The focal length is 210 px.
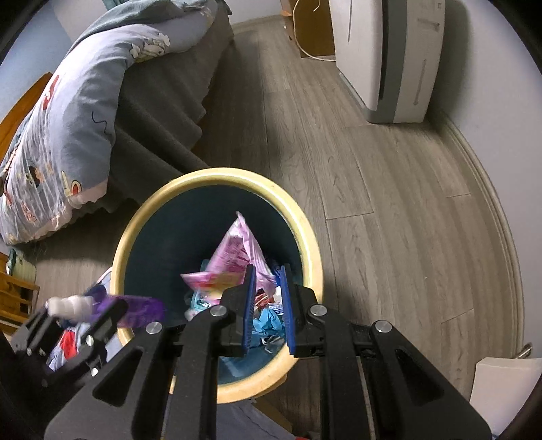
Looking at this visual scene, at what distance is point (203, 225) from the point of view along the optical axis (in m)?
0.30

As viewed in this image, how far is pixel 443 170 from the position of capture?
0.44 m

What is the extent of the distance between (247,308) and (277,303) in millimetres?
266

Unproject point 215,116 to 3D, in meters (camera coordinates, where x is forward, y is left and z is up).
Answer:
(0.752, 0.213, 0.429)

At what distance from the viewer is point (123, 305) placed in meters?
0.13

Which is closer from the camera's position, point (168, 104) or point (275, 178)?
point (168, 104)

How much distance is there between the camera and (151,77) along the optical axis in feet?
0.98

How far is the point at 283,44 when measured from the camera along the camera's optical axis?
1046 mm

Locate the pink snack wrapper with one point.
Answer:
(234, 257)

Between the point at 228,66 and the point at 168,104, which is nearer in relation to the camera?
the point at 168,104

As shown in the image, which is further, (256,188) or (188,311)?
(188,311)

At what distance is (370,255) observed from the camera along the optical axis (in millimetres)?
410

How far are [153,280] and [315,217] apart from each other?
36.4cm

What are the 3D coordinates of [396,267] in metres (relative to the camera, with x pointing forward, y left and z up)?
(0.383, -0.279, -0.099)

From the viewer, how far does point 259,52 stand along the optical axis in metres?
1.03

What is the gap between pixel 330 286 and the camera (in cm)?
40.5

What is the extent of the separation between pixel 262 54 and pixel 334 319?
143.1 centimetres

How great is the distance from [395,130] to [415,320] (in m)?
0.56
